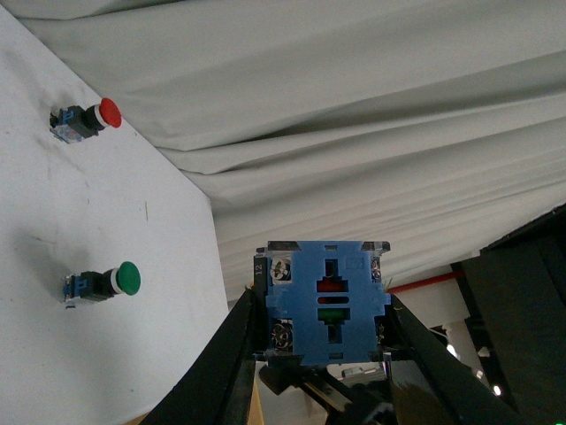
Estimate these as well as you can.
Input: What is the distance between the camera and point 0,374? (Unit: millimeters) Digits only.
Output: 297
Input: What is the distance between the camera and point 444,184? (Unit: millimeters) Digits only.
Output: 1047
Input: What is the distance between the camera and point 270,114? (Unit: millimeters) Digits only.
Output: 635
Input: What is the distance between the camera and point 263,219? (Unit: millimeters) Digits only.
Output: 1026
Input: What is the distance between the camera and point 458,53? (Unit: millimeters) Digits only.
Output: 567
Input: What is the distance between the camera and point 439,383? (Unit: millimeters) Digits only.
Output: 67
